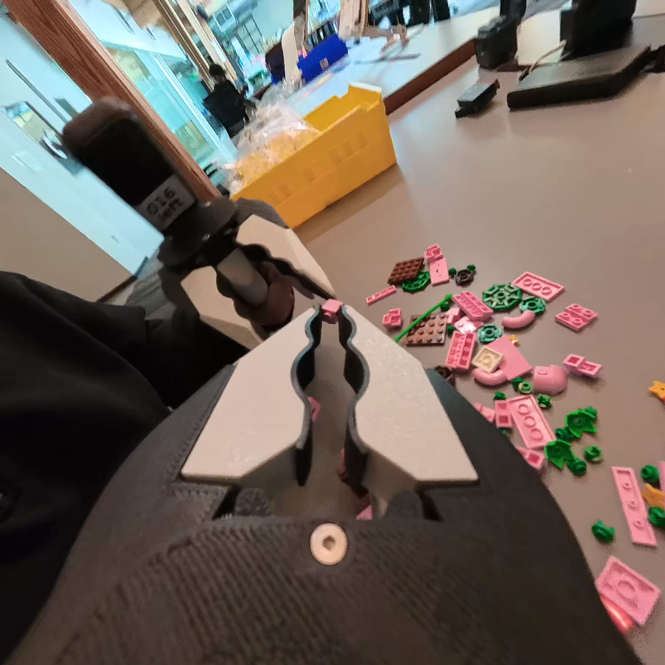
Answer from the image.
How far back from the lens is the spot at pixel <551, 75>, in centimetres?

Close to 38.6 cm.

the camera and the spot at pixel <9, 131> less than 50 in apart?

no

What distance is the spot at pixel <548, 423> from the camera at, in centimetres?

17.8 cm or so.

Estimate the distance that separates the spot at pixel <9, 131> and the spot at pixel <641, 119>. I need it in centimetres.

Close to 473.3 cm.

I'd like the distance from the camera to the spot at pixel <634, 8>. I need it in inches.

Roughly 16.2 in.

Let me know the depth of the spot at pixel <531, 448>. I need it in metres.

It's roughly 0.172 m from the lens.

